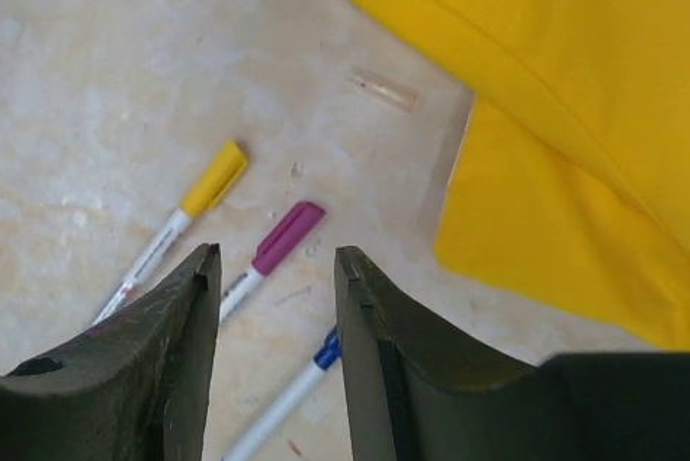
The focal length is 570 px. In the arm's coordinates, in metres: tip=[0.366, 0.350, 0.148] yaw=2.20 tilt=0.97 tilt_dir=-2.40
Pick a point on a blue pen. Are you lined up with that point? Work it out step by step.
Blue pen: at (286, 402)
Going straight down, the gripper lands at: (323, 243)
Gap right in the image ≈ -0.017 m
Gap up in the image ≈ -0.074 m
Image right, in the arm's axes = (cos(yaw), sin(yaw)) = (cos(2.20), sin(2.20)) = (-0.589, 0.808)
Image up, in the arm's axes = (-sin(yaw), cos(yaw)) = (-0.808, -0.589)
Move = gap right · image right + gap up · image up = -0.017 · (-0.589, 0.808) + (-0.074) · (-0.808, -0.589) = (0.070, 0.030) m
Goal = tip + move = (0.366, 0.350) + (0.070, 0.030) = (0.436, 0.380) m
Distance to move = √(0.070² + 0.030²) = 0.076 m
Lined up (within 0.02 m)? 0.076 ≥ 0.02, so no
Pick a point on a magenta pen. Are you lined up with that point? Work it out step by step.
Magenta pen: at (302, 217)
Going straight down, the gripper lands at: (323, 243)
Gap right in the image ≈ -0.008 m
Gap up in the image ≈ 0.012 m
Image right, in the arm's axes = (cos(yaw), sin(yaw)) = (cos(2.20), sin(2.20)) = (-0.589, 0.808)
Image up, in the arm's axes = (-sin(yaw), cos(yaw)) = (-0.808, -0.589)
Move = gap right · image right + gap up · image up = -0.008 · (-0.589, 0.808) + 0.012 · (-0.808, -0.589) = (-0.005, -0.014) m
Goal = tip + move = (0.366, 0.350) + (-0.005, -0.014) = (0.361, 0.336) m
Distance to move = √((-0.005)² + (-0.014)²) = 0.015 m
Lined up (within 0.02 m)? 0.015 < 0.02, so yes
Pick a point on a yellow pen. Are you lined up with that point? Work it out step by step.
Yellow pen: at (228, 166)
Going straight down, the gripper lands at: (323, 243)
Gap right in the image ≈ -0.044 m
Gap up in the image ≈ 0.036 m
Image right, in the arm's axes = (cos(yaw), sin(yaw)) = (cos(2.20), sin(2.20)) = (-0.589, 0.808)
Image up, in the arm's axes = (-sin(yaw), cos(yaw)) = (-0.808, -0.589)
Move = gap right · image right + gap up · image up = -0.044 · (-0.589, 0.808) + 0.036 · (-0.808, -0.589) = (-0.003, -0.057) m
Goal = tip + move = (0.366, 0.350) + (-0.003, -0.057) = (0.363, 0.293) m
Distance to move = √((-0.003)² + (-0.057)²) = 0.057 m
Lined up (within 0.02 m)? 0.057 ≥ 0.02, so no
